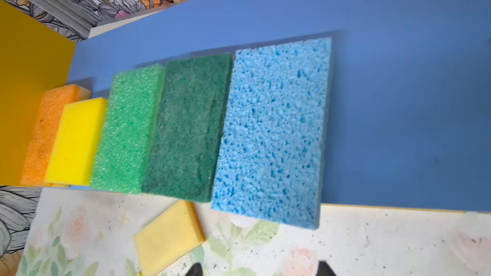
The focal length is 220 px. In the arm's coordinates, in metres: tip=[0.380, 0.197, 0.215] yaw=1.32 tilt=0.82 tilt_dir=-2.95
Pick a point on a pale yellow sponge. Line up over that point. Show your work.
Pale yellow sponge: pixel (173, 234)
Going straight down, the gripper lands at: (325, 231)
Error right in the image ≈ -0.224 m
Error up in the image ≈ -0.009 m
Image right, in the arm's axes = (cos(yaw), sin(yaw)) = (cos(1.32), sin(1.32)) = (0.248, 0.969)
Image up, in the arm's axes = (-sin(yaw), cos(yaw)) = (-0.969, 0.248)
Move = error right · image right + error up · image up = -0.224 · (0.248, 0.969) + (-0.009) · (-0.969, 0.248) = (-0.047, -0.219) m
Target = tip + move = (0.380, 0.197) + (-0.047, -0.219) = (0.333, -0.022) m
Length of the move = √((-0.047)² + (-0.219)²) = 0.224 m
Lined up to begin with (within 0.02 m)? 0.224 ≥ 0.02, so no
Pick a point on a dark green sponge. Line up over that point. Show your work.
Dark green sponge: pixel (184, 149)
Going straight down, the gripper lands at: (325, 231)
Error right in the image ≈ -0.080 m
Error up in the image ≈ 0.067 m
Image right, in the arm's axes = (cos(yaw), sin(yaw)) = (cos(1.32), sin(1.32)) = (0.248, 0.969)
Image up, in the arm's axes = (-sin(yaw), cos(yaw)) = (-0.969, 0.248)
Move = error right · image right + error up · image up = -0.080 · (0.248, 0.969) + 0.067 · (-0.969, 0.248) = (-0.085, -0.061) m
Target = tip + move = (0.380, 0.197) + (-0.085, -0.061) = (0.295, 0.136) m
Length of the move = √((-0.085)² + (-0.061)²) = 0.105 m
Lined up to begin with (within 0.02 m)? 0.105 ≥ 0.02, so no
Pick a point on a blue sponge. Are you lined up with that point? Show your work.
Blue sponge: pixel (268, 187)
Going straight down, the gripper lands at: (325, 231)
Error right in the image ≈ -0.011 m
Error up in the image ≈ 0.038 m
Image right, in the arm's axes = (cos(yaw), sin(yaw)) = (cos(1.32), sin(1.32)) = (0.248, 0.969)
Image up, in the arm's axes = (-sin(yaw), cos(yaw)) = (-0.969, 0.248)
Move = error right · image right + error up · image up = -0.011 · (0.248, 0.969) + 0.038 · (-0.969, 0.248) = (-0.040, -0.001) m
Target = tip + move = (0.380, 0.197) + (-0.040, -0.001) = (0.340, 0.196) m
Length of the move = √((-0.040)² + (-0.001)²) = 0.040 m
Lined up (within 0.02 m)? 0.040 ≥ 0.02, so no
